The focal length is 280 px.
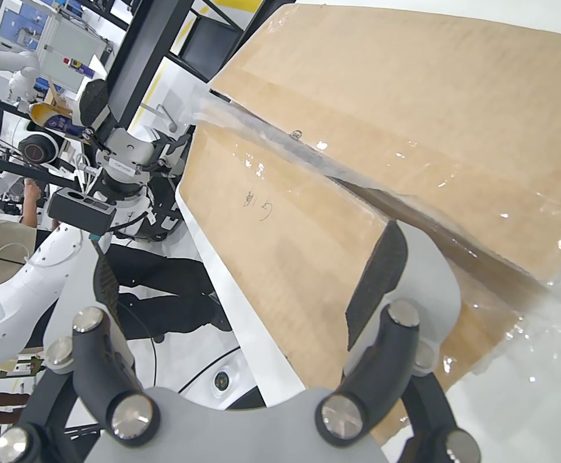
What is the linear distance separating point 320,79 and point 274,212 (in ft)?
0.359

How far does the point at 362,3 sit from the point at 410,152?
1.356ft

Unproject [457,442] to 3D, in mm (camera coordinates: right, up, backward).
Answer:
(42, -50, -70)

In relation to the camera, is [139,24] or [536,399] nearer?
[536,399]

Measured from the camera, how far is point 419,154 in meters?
0.152

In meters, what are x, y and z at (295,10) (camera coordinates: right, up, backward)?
(0.015, 0.215, -0.262)

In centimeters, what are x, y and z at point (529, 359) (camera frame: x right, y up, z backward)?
(20.7, -10.7, -24.6)

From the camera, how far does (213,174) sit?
283mm

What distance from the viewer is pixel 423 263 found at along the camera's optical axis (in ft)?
0.290

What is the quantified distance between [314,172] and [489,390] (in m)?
0.247

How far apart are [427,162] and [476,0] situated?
12.91 inches

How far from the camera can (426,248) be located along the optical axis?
93mm

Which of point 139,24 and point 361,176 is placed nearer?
point 361,176

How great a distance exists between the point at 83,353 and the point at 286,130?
0.602 ft

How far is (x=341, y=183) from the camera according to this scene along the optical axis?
7.23 inches

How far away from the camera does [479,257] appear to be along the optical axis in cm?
12.9

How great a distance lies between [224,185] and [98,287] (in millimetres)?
194

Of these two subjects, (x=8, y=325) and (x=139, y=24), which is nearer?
(x=8, y=325)

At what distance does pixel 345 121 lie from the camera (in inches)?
7.24

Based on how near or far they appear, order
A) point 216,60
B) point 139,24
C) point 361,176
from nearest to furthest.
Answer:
point 361,176 → point 139,24 → point 216,60

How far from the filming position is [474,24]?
0.160 m

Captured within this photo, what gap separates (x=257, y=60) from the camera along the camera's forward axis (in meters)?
0.263

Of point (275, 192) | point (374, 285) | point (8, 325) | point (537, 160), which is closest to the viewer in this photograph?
point (374, 285)
